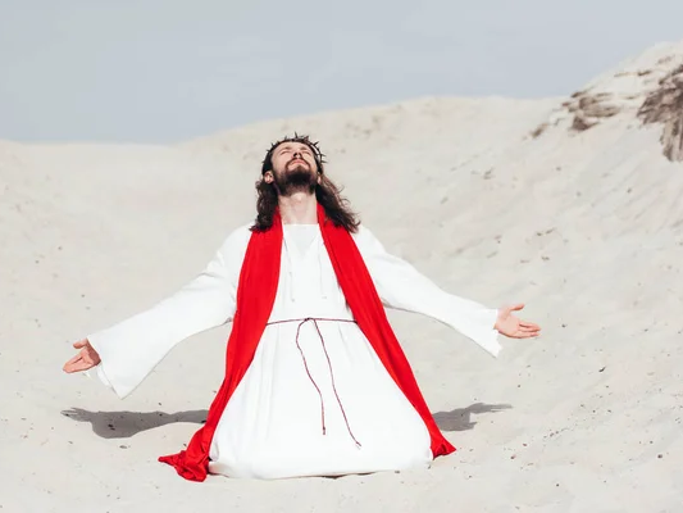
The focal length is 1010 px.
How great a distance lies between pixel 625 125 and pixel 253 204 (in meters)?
5.91

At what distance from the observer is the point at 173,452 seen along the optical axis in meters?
5.27

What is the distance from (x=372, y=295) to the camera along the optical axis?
519 cm

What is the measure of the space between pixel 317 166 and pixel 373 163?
36.4 feet

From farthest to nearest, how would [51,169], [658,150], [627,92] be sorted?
1. [51,169]
2. [627,92]
3. [658,150]

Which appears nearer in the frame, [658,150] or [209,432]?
[209,432]

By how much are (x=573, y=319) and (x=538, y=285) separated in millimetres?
1150

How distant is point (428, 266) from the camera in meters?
10.4

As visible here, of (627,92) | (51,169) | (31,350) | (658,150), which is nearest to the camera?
(31,350)

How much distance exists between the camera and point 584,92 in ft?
39.6

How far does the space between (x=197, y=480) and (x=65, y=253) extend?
21.4 ft

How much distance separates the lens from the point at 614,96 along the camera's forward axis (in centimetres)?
1132

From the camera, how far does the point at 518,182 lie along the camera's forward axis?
11.4 metres

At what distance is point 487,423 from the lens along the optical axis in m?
5.70

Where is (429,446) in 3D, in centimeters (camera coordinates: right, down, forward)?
(43, 92, 488)

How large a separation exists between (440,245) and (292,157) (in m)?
5.81

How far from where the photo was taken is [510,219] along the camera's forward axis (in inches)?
413

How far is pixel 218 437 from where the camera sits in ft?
15.7

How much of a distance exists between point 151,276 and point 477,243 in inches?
136

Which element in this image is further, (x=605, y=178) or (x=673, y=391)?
(x=605, y=178)

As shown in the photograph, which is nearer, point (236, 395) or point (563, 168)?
point (236, 395)

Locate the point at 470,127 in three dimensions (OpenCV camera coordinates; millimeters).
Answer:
(2232, -2221, 17385)

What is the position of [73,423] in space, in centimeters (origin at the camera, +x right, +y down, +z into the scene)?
(-144, 90, 542)
